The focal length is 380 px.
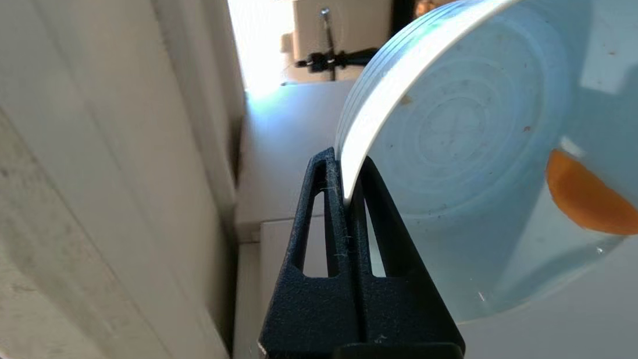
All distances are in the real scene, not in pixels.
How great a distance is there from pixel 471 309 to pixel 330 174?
10.6 cm

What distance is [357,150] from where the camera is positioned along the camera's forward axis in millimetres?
104

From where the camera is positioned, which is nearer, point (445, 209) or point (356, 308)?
point (356, 308)

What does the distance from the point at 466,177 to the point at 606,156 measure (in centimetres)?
5.4

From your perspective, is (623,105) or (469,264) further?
(469,264)

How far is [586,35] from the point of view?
0.130 metres

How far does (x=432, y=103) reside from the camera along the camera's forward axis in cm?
15.3

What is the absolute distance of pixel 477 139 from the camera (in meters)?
0.170

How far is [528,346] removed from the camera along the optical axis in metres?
0.345

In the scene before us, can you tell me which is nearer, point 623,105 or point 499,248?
point 623,105

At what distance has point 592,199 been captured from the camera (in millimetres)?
163

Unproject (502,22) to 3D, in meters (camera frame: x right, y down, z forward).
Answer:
(0.064, -0.055, 0.135)

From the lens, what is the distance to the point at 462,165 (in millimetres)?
177

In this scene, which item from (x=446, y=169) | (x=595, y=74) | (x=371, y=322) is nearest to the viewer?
(x=371, y=322)

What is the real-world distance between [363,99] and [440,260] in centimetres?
10.5

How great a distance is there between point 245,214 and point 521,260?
0.354 metres

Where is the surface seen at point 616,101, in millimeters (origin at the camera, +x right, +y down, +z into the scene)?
(111, -29, 145)

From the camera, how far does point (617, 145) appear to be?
5.98 inches

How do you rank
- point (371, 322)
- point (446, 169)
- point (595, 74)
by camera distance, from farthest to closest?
point (446, 169) > point (595, 74) > point (371, 322)

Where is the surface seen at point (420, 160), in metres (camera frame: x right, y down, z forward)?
(0.045, -0.008, 0.169)

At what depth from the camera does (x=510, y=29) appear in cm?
13.7

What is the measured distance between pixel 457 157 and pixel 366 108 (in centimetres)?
8.5
